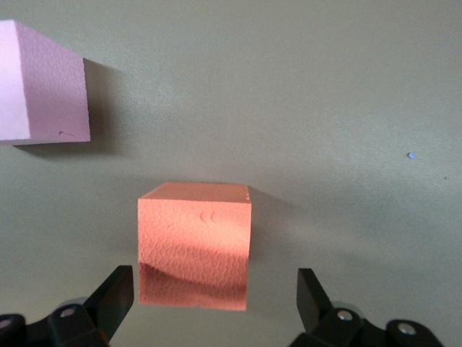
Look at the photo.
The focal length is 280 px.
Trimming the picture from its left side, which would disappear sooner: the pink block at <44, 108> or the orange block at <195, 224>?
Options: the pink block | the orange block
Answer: the pink block
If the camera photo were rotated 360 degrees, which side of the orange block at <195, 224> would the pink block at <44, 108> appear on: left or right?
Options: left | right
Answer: left
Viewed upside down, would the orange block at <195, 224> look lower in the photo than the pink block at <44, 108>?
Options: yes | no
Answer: no
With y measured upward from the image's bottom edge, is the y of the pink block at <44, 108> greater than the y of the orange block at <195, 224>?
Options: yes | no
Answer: yes
